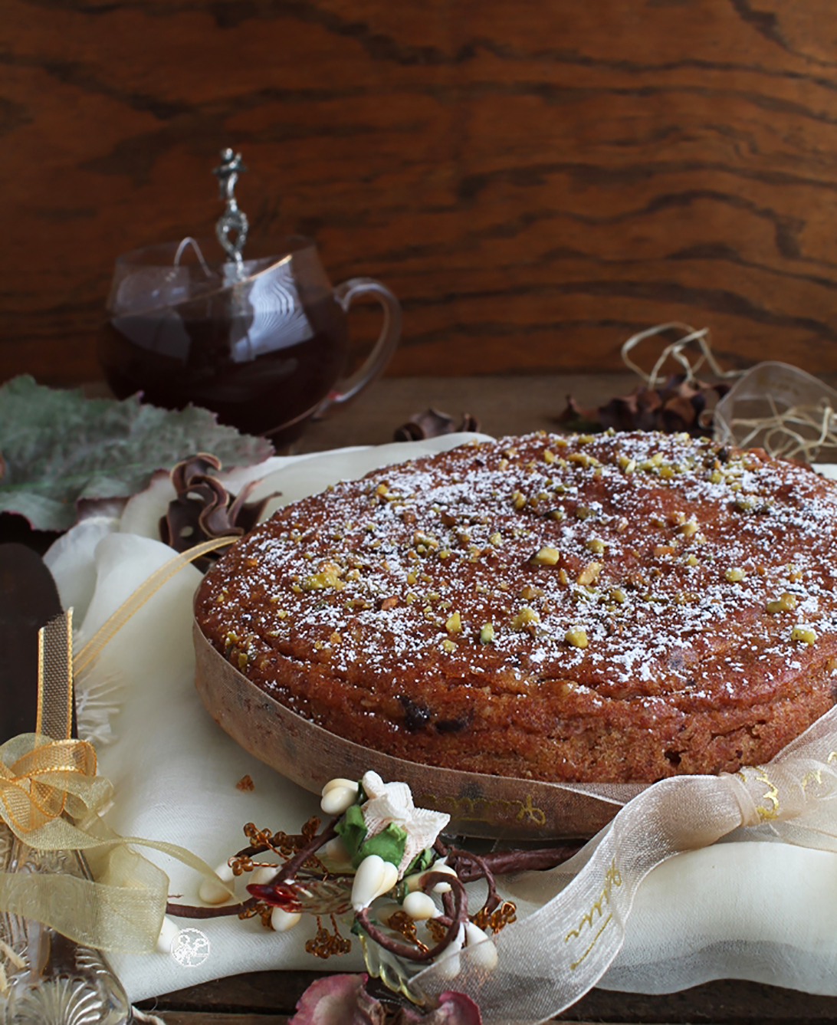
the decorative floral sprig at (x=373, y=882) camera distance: 0.44 m.
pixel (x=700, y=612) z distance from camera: 0.50 m.
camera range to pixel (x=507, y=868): 0.48 m.
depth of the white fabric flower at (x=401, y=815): 0.45 m.
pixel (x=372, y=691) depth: 0.49 m.
